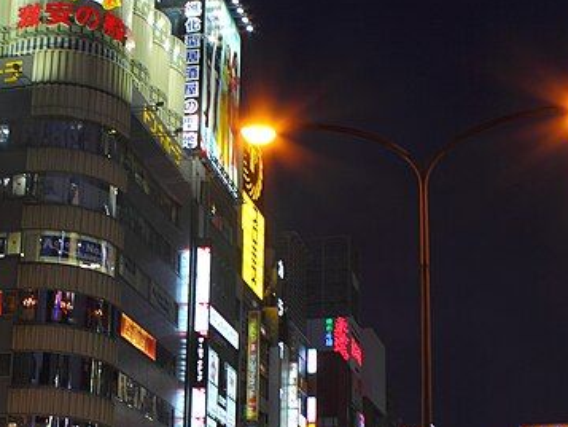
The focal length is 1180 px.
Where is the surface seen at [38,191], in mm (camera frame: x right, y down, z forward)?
(-13571, -1207, 65026)

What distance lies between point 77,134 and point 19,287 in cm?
956

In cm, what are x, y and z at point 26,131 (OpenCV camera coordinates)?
(-1461, -465, 6671)

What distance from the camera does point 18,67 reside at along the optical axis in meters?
68.9

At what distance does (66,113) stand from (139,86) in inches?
347

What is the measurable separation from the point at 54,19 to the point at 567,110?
50.3 meters

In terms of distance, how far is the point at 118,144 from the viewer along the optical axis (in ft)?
225

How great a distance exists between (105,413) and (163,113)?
24.1 meters

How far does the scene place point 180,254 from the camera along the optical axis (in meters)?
77.4

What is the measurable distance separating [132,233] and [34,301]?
8574 millimetres

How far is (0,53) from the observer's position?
70610 millimetres

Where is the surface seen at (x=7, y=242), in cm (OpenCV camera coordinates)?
(-1526, 160, 6445)

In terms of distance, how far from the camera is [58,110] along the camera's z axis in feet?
219

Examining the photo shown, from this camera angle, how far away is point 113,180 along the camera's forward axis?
2627 inches

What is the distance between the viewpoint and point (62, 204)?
64696 mm

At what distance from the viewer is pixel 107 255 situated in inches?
2578

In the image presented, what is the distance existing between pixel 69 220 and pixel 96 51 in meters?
10.7

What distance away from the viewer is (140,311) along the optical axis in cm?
6922
